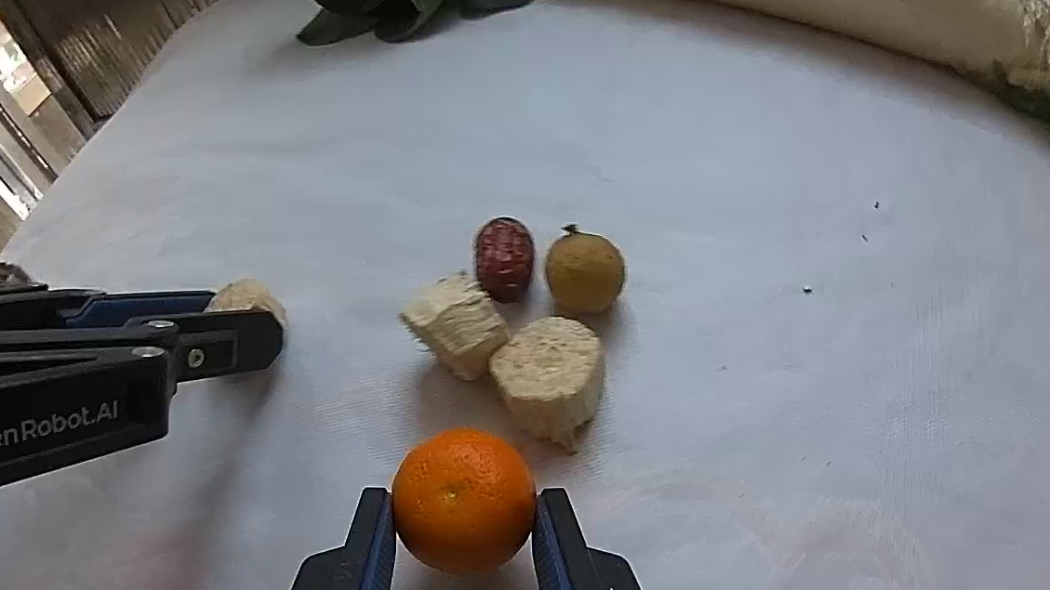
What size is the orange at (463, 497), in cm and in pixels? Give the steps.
True size ≈ 3.0 cm
Endpoints: (457, 429), (471, 573)
Apparent size = √((471 - 457)² + (573 - 429)²) = 145 px
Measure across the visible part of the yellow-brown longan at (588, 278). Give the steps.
True size ≈ 2.3 cm
Endpoints: (543, 260), (620, 292)
Apparent size = √((620 - 543)² + (292 - 260)²) = 83 px
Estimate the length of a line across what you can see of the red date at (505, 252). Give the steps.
True size ≈ 2.7 cm
Endpoints: (505, 216), (505, 303)
Apparent size = 303 - 216 = 87 px
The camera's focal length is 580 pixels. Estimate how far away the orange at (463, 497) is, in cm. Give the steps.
Distance from the camera = focal length · true size / apparent size = 580 · 3.0 / 145 = 12.0 cm
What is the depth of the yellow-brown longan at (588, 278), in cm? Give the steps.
Distance from the camera = focal length · true size / apparent size = 580 · 2.3 / 83 = 16.1 cm
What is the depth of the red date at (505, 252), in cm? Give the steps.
Distance from the camera = focal length · true size / apparent size = 580 · 2.7 / 87 = 18.0 cm
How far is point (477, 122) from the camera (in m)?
0.229
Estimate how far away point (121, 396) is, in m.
0.099
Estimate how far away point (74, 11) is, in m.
0.679
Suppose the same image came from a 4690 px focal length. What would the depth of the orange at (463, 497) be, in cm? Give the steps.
Distance from the camera = focal length · true size / apparent size = 4690 · 3.0 / 145 = 97.0 cm
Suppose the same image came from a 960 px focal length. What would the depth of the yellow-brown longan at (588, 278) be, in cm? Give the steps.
Distance from the camera = focal length · true size / apparent size = 960 · 2.3 / 83 = 26.6 cm
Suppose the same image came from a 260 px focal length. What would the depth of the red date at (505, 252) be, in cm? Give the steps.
Distance from the camera = focal length · true size / apparent size = 260 · 2.7 / 87 = 8.1 cm
